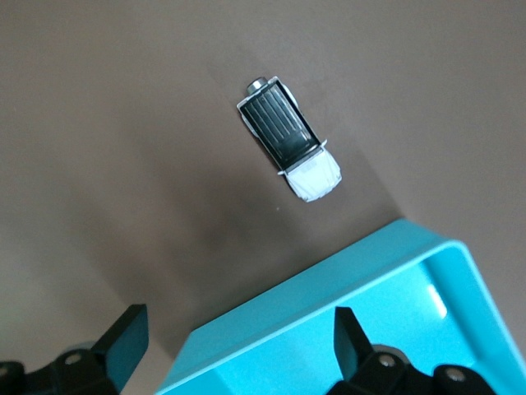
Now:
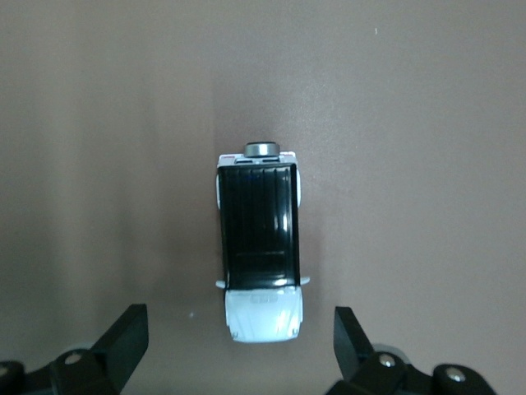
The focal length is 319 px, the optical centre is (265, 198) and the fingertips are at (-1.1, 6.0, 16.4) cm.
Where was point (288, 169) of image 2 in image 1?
[275, 85]
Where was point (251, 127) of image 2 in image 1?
[243, 78]
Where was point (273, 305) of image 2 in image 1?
[316, 167]
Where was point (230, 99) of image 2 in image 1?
[222, 70]
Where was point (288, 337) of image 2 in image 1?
[337, 182]
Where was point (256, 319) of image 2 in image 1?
[312, 181]
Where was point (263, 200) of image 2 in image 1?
[274, 111]
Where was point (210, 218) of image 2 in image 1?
[252, 143]
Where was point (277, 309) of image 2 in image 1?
[320, 168]
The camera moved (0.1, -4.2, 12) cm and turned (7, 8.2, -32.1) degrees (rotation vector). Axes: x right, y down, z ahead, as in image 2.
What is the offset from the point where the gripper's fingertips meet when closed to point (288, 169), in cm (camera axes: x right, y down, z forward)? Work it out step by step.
In image 1: (275, 85)
Lens distortion: small
Without the rotation = (275, 85) rotated by (-7, -8.2, 32.1) degrees = (278, 135)
Parallax in y = 135 - 169 = -34 px
Pixels from centre = 135 - 198 = -63 px
Depth = (focal length × move down - pixels from centre × move ahead) / parallax = (319 × (-4.2) - (-63) × 12) / (-34) = (-1339.8 - (-756)) / (-34) = -583.8 / (-34) = 17.2 cm
Right of the camera = (x - centre x) × depth / focal length = (288 - 265) × 17.2 / 319 = 1.2 cm
Down from the camera = (y - centre y) × depth / focal length = (169 - 198) × 17.2 / 319 = -1.6 cm
Offset = (right, down, depth) - fingertips = (1.2, -1.6, 17.2) - (-1.1, 6.0, 16.4) = (2.3, -7.6, 0.8) cm
Is that point where the fingertips would close? no
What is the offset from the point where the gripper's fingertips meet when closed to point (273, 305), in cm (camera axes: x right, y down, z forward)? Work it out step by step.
In image 1: (316, 167)
Lens distortion: small
Without the rotation = (316, 167) rotated by (-7, -8.2, 32.1) degrees = (270, 223)
Parallax in y = 223 - 305 = -82 px
Pixels from centre = 223 - 198 = 25 px
Depth = (focal length × move down - pixels from centre × move ahead) / parallax = (319 × (-4.2) - 25 × 12) / (-82) = (-1339.8 - 300) / (-82) = -1639.8 / (-82) = 20.0 cm
Right of the camera = (x - centre x) × depth / focal length = (273 - 265) × 20.0 / 319 = 0.5 cm
Down from the camera = (y - centre y) × depth / focal length = (305 - 198) × 20.0 / 319 = 6.7 cm
Offset = (right, down, depth) - fingertips = (0.5, 6.7, 20.0) - (-1.1, 6.0, 16.4) = (1.6, 0.7, 3.6) cm
Is that point where the fingertips would close? no
